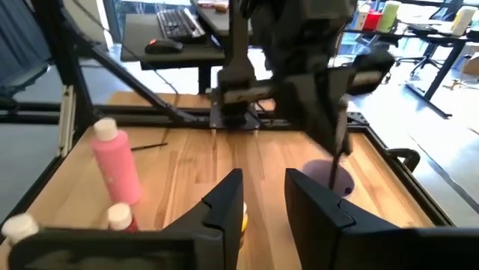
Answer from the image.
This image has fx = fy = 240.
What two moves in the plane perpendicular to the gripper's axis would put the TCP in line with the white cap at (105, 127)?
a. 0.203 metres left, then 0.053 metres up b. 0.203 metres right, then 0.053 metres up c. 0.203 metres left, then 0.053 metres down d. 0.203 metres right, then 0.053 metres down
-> c.
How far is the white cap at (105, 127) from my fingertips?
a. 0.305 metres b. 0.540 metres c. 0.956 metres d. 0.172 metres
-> a.
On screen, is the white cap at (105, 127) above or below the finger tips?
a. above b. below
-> a.
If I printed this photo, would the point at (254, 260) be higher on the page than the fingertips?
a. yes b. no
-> b.
